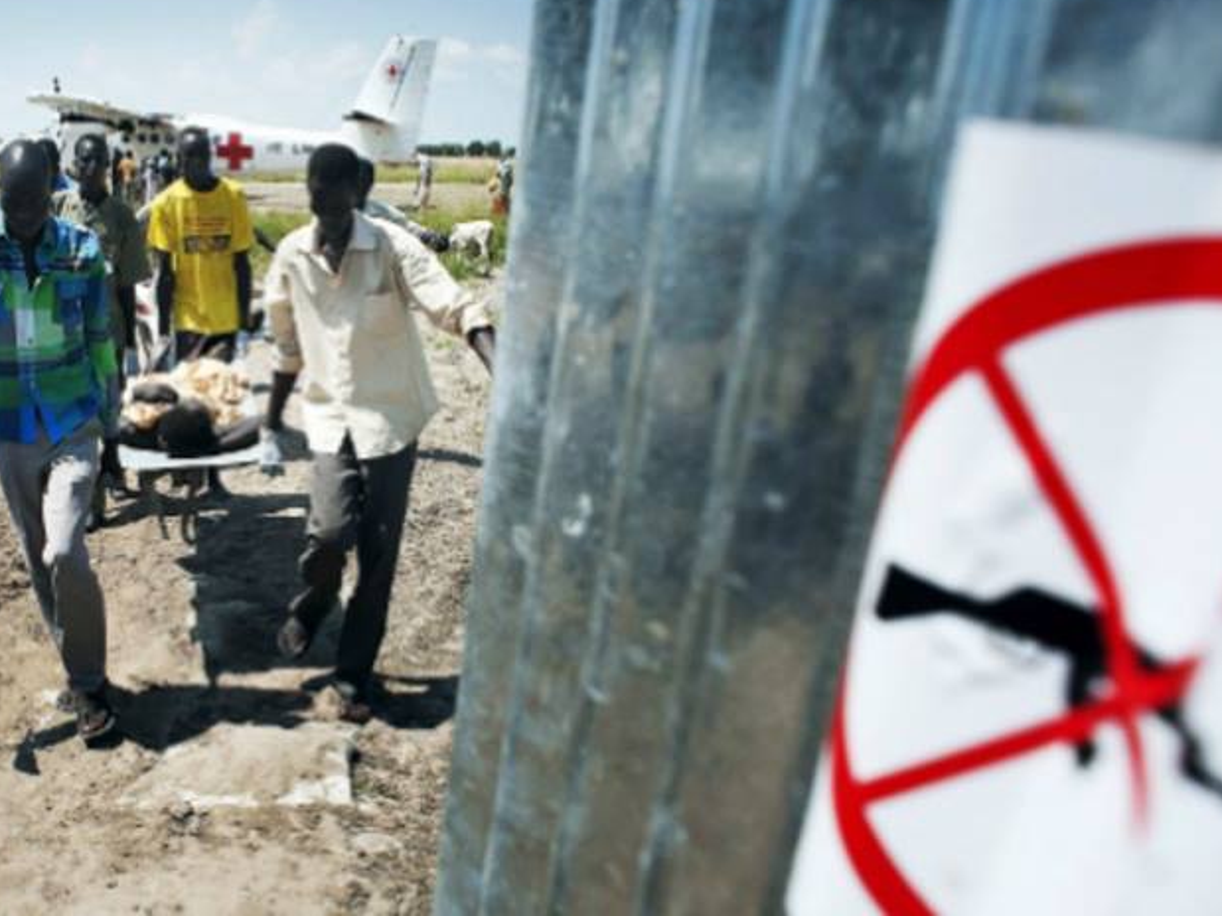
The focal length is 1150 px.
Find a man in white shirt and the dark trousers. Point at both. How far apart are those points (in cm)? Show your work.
Man in white shirt: pixel (356, 401), depth ≈ 352.6 cm
Dark trousers: pixel (362, 530), depth ≈ 369.6 cm
Difference across the image ≈ 41.0 cm
Depth difference = 369.6 - 352.6 = 17.0 cm
Straight-line distance = √(difference across the image² + depth difference²) = √(41.0² + 17.0²) = 44.4 cm
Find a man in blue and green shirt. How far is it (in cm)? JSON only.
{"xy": [26, 395], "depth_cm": 343.0}
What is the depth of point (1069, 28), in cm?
117.0
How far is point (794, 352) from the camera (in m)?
1.360
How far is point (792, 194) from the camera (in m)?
1.342
